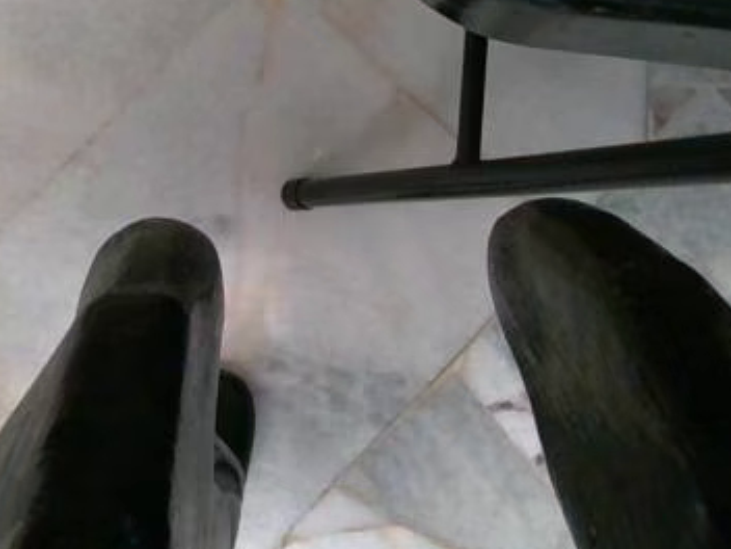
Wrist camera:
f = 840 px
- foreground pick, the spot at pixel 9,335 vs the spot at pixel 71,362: The spot at pixel 71,362.
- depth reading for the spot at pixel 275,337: 65.2 centimeters.
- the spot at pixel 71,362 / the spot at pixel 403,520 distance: 62.4 centimeters.
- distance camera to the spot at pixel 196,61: 63.6 centimeters.
